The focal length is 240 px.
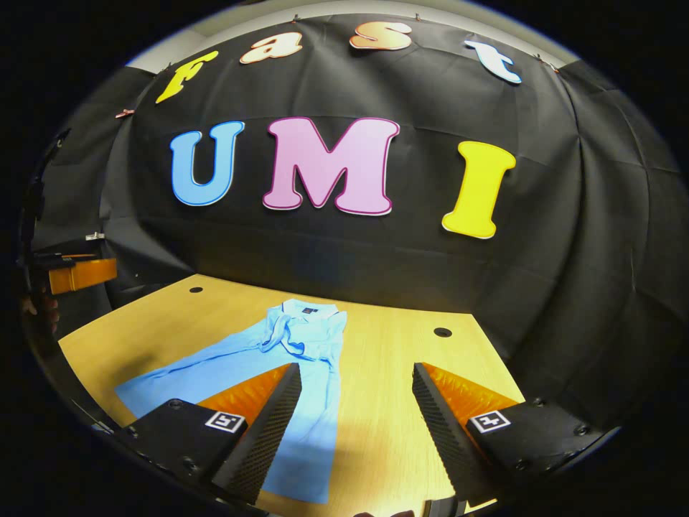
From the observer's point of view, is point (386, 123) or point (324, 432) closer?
point (324, 432)

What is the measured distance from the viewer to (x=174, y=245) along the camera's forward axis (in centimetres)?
74.4

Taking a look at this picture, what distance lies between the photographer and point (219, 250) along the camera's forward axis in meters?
0.726

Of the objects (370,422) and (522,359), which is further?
(522,359)

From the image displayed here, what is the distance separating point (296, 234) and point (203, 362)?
453 mm

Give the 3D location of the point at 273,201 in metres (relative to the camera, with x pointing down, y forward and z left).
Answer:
(-0.181, 0.609, 0.201)

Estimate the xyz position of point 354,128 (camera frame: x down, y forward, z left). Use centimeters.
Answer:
(-37.1, 49.4, -2.0)

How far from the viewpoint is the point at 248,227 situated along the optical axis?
2.185 feet

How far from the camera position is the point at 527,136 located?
1.297ft

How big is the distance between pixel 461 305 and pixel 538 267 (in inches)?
11.86

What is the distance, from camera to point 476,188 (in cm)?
49.9

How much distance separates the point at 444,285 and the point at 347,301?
0.313m

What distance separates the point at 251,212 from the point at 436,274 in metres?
0.584

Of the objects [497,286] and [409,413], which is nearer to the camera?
[409,413]

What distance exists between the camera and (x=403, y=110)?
1.498 ft

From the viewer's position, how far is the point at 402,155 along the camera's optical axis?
50.9cm

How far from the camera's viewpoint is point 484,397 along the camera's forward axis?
0.078 metres

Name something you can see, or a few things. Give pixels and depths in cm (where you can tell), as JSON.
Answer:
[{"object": "light blue shirt", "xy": [298, 359]}, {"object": "wooden table", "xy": [391, 374], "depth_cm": 37.7}]
